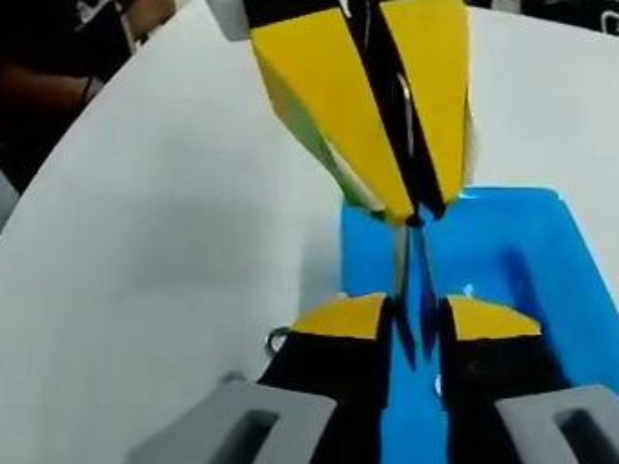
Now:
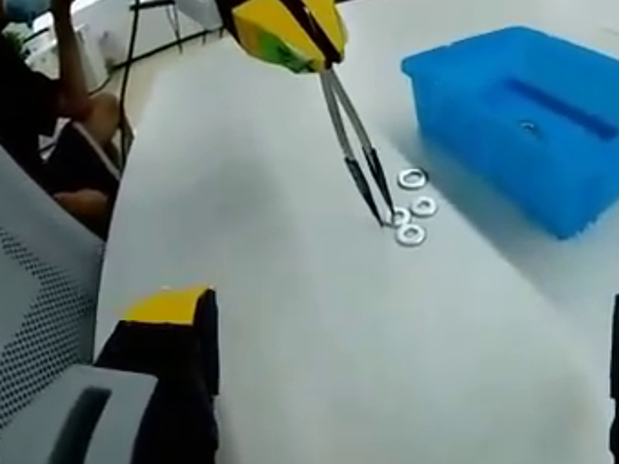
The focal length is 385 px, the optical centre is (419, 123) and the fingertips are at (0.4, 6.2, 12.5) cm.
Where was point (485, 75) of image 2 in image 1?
[488, 239]
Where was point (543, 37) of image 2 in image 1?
[569, 222]
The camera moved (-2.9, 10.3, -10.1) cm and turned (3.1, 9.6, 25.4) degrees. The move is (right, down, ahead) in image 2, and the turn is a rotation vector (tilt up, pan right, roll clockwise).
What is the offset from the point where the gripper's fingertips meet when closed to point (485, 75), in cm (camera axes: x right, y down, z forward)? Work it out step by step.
In image 1: (488, 239)
Lens distortion: small
Without the rotation = (488, 239) rotated by (-3.1, -9.6, -25.4) degrees = (472, 231)
Parallax in y = 231 - 75 = 156 px
Pixels from centre = 231 - 123 = 108 px
Depth = (focal length * move down - pixels from centre * move ahead) / parallax = (385 * 10.3 - 108 * (-10.1)) / 156 = (3965.5 - (-1090.8)) / 156 = 5056.3 / 156 = 32.4 cm
Right of the camera = (x - centre x) * depth / focal length = (485 - 419) * 32.4 / 385 = 5.6 cm
Down from the camera = (y - centre y) * depth / focal length = (75 - 123) * 32.4 / 385 = -4.0 cm
Offset = (right, down, depth) - fingertips = (5.6, -4.0, 32.4) - (0.4, 6.2, 12.5) = (5.2, -10.2, 19.9) cm
Would the fingertips close on that exact spot? no
